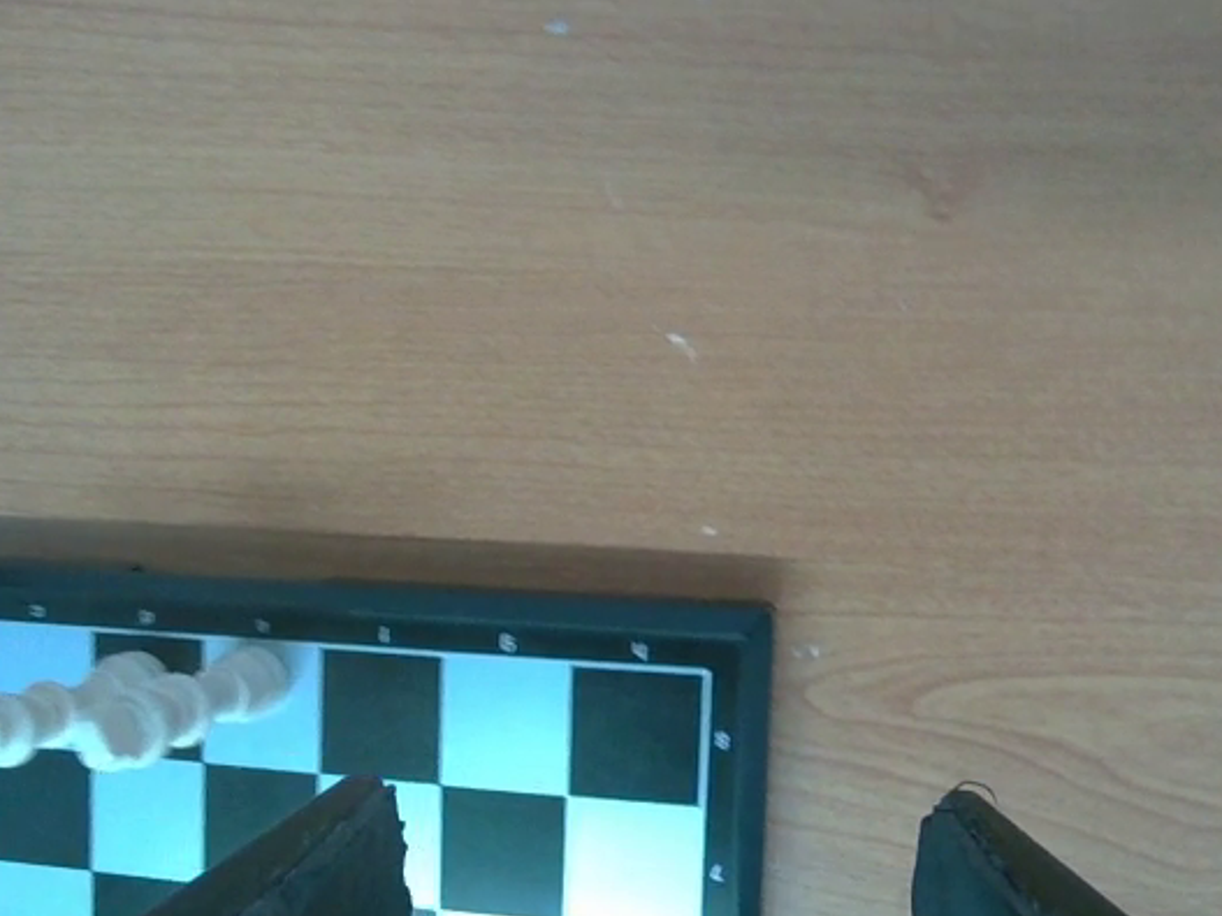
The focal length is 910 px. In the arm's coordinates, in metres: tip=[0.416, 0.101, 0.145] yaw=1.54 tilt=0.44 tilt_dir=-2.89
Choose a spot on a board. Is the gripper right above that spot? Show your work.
Board: at (571, 745)
Where the gripper would land: (736, 648)
Error right in the picture ≈ -0.038 m
Error up in the picture ≈ -0.025 m
Picture right, in the arm's axes = (cos(yaw), sin(yaw)) = (cos(1.54), sin(1.54)) = (0.031, 1.000)
Picture up, in the arm's axes = (-sin(yaw), cos(yaw)) = (-1.000, 0.031)
Move = error right * picture right + error up * picture up = -0.038 * (0.031, 1.000) + (-0.025) * (-1.000, 0.031) = (0.024, -0.039) m
Goal = tip + move = (0.416, 0.101) + (0.024, -0.039) = (0.440, 0.062) m
Distance to move = sqrt(0.024^2 + (-0.039)^2) = 0.046 m
Lined up (within 0.02 m)? 0.046 >= 0.02, so no
